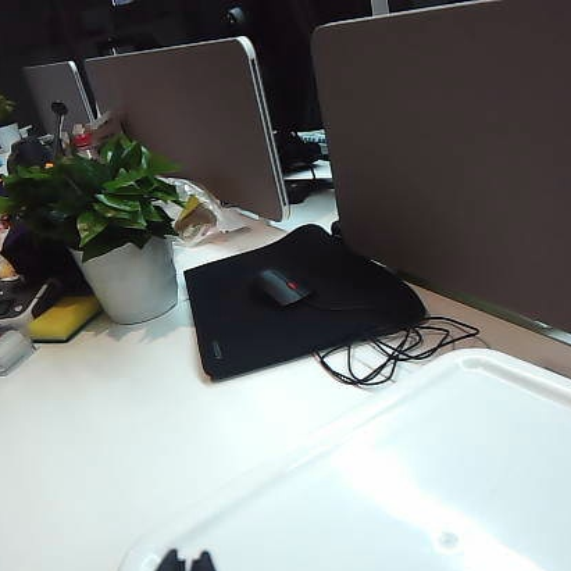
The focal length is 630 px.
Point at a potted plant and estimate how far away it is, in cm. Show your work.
Position in the image: (100, 204)
Edges: (75, 259), (159, 156)
Span in the image = sqrt((159 - 75)^2 + (259 - 156)^2) = 133 px
True span ≈ 19.1 cm
Depth = focal length * true span / span in the image = 630 * 19.1 / 133 = 90.5 cm
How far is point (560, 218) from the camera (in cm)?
61.4
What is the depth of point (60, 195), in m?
0.870
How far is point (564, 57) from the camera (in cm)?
54.3
